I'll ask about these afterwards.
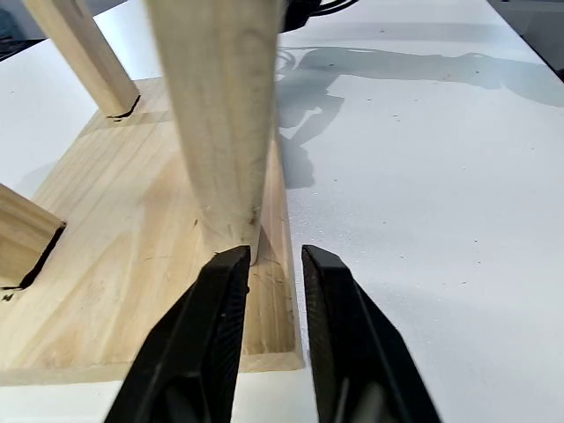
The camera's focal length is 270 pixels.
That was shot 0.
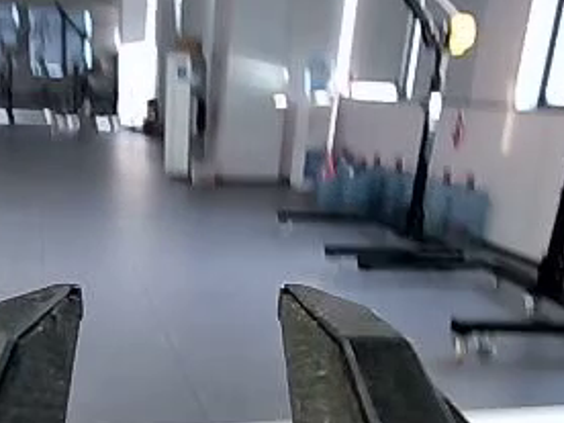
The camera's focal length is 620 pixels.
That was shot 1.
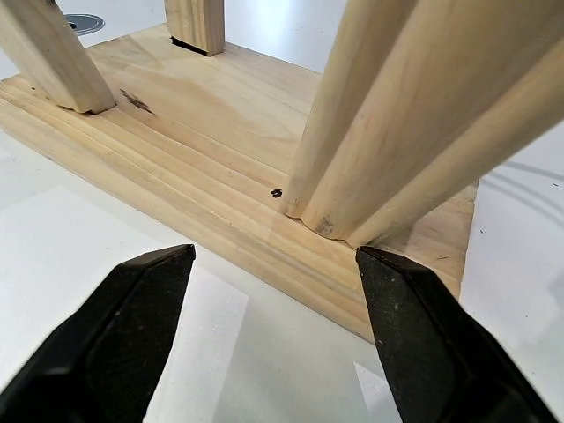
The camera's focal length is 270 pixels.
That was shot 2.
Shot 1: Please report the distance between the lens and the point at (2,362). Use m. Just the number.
0.065

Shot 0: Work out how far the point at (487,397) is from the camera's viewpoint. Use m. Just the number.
0.098

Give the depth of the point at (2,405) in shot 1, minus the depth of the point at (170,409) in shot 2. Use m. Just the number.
-0.035

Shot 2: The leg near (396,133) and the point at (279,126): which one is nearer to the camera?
leg near (396,133)

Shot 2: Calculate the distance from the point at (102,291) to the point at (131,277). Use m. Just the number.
0.007

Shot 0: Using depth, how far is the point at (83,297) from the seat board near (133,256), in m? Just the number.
0.027

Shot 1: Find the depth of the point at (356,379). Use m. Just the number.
0.070

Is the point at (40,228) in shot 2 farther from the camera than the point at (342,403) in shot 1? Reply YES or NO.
YES.

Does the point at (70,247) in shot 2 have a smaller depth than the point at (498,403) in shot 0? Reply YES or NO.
NO.

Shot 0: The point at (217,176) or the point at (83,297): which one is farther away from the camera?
point at (83,297)

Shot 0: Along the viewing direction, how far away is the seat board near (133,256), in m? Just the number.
0.132

